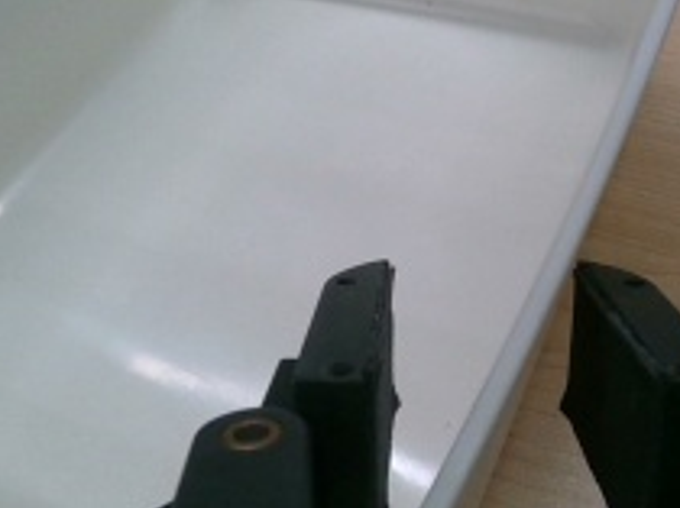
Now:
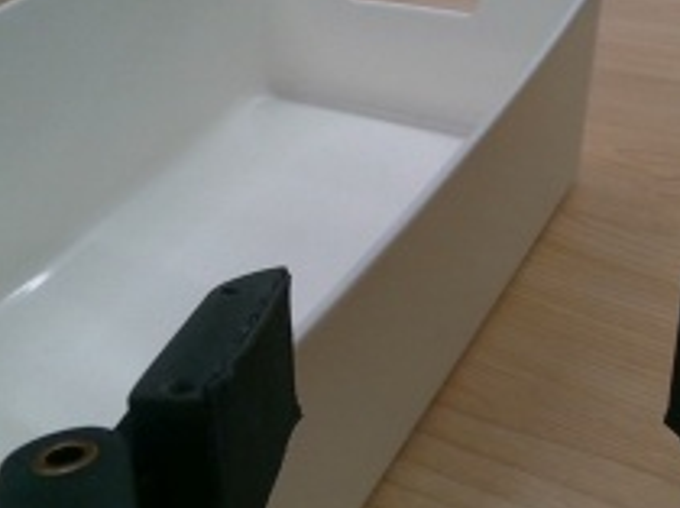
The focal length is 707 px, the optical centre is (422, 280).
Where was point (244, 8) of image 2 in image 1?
out of view
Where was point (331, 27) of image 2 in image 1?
out of view
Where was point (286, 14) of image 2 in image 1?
out of view
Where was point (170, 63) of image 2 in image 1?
out of view
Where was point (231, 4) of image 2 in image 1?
out of view
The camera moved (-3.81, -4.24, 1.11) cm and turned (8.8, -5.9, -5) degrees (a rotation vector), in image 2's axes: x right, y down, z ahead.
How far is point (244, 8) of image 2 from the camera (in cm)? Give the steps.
In image 1: out of view, so can't triangulate
Estimated depth: about 33.8 cm
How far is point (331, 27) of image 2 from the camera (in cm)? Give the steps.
In image 1: out of view, so can't triangulate
Estimated depth: about 33.3 cm
